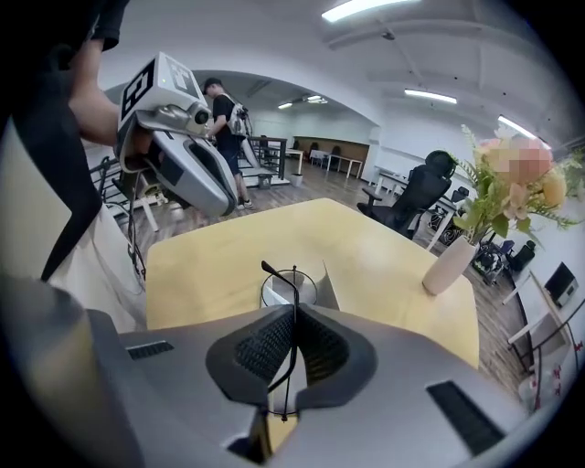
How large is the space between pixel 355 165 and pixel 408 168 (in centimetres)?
194.1

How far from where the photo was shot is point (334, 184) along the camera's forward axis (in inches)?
145.88

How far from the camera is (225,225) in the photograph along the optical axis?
327mm

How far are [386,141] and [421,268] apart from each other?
5527 mm

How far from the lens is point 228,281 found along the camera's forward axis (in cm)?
20.2

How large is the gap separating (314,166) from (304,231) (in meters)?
6.06

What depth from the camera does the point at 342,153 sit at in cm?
489.9

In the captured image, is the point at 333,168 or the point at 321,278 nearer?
the point at 321,278

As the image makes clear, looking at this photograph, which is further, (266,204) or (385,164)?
(385,164)

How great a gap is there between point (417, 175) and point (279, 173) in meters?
2.75

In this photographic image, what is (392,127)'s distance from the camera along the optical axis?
10.996ft

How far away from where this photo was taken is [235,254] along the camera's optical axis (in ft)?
0.83

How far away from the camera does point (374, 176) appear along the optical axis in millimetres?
4481

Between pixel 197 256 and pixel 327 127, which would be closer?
pixel 197 256

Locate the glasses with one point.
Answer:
[288, 289]

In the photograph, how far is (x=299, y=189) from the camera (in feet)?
9.70

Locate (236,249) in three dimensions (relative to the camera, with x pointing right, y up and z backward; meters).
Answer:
(-0.119, -0.026, -0.265)

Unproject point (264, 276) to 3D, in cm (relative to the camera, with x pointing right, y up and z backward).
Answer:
(-5.1, -6.7, -22.1)
